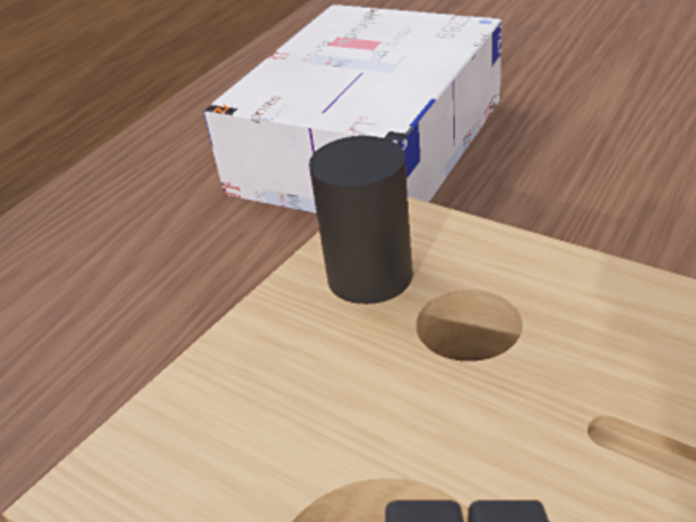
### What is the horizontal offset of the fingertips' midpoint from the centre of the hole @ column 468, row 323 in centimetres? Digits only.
12

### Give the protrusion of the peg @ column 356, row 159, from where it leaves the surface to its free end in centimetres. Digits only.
4

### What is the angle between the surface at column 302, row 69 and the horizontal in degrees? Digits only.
0

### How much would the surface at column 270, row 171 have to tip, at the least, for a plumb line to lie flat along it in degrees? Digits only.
0

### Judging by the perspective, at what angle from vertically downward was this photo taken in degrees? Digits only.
53

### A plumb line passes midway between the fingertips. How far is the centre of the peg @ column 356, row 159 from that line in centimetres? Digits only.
15

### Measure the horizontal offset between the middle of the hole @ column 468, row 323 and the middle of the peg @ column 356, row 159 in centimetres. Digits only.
4

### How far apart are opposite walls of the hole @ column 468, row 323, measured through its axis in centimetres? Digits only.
3

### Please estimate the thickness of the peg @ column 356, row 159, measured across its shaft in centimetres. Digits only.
3

